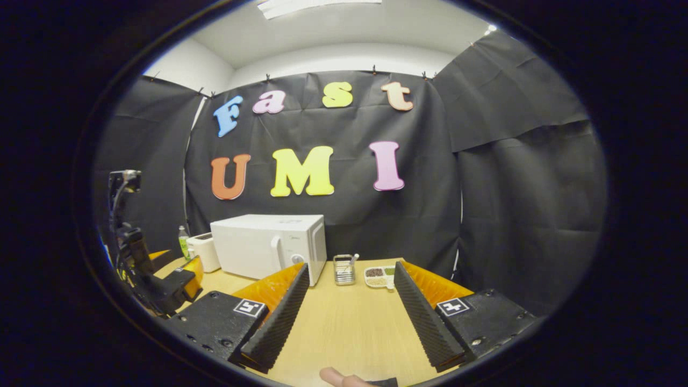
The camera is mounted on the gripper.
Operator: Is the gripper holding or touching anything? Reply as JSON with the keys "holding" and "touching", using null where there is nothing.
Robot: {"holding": null, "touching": null}
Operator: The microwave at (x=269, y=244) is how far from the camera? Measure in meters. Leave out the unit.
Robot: 0.525
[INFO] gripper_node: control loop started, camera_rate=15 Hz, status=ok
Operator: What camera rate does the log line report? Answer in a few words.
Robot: 15 Hz
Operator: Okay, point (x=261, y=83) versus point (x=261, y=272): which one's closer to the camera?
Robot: point (x=261, y=272)
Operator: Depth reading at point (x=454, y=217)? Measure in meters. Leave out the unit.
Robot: 0.842
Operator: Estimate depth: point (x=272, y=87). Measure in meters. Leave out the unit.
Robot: 0.917
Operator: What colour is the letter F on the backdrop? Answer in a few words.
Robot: Blue
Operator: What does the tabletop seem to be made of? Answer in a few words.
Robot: Light-coloured wood
